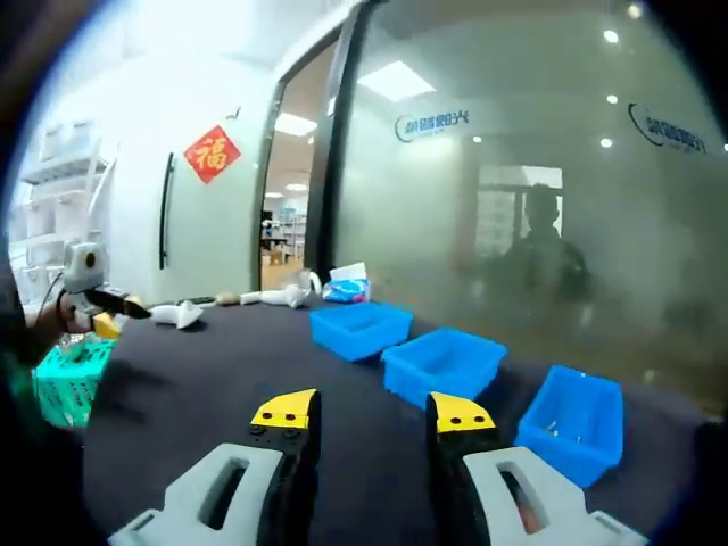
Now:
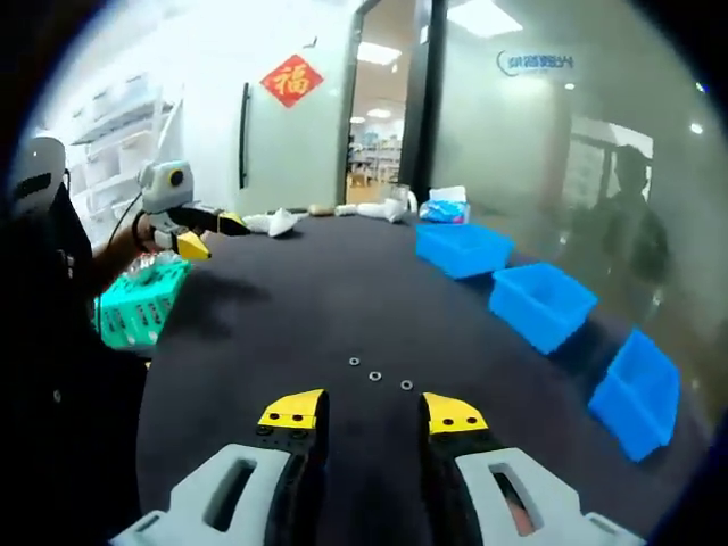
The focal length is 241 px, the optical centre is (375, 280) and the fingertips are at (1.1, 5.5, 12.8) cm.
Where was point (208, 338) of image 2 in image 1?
[131, 424]
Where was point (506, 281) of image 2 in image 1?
[397, 360]
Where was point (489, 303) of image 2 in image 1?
[384, 383]
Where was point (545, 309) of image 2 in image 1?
[445, 378]
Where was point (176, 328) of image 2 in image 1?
[104, 409]
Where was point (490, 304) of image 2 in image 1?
[385, 384]
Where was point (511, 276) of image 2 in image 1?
[402, 354]
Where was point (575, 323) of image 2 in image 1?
[484, 380]
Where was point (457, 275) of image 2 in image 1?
[354, 357]
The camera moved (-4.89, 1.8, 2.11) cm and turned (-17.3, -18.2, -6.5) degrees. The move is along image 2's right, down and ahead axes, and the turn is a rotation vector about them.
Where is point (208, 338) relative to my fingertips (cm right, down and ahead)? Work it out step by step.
In image 1: (131, 424)
Lens distortion: too large to triangulate
Depth ≈ 20.1 cm
Right of the camera ≈ -17.3 cm
Down from the camera ≈ 6.0 cm
Offset = (right, down, depth) - fingertips = (-17.3, 6.0, 20.1) - (1.1, 5.5, 12.8) = (-18.4, 0.5, 7.3) cm
Is that point where the fingertips would close? no
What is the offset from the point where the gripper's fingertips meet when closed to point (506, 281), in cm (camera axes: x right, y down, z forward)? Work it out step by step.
In image 1: (397, 360)
Lens distortion: too large to triangulate
Depth ≈ 26.5 cm
Right of the camera ≈ 16.1 cm
Down from the camera ≈ 0.1 cm
Offset = (right, down, depth) - fingertips = (16.1, 0.1, 26.5) - (1.1, 5.5, 12.8) = (15.0, -5.4, 13.7) cm
Is that point where the fingertips would close? no
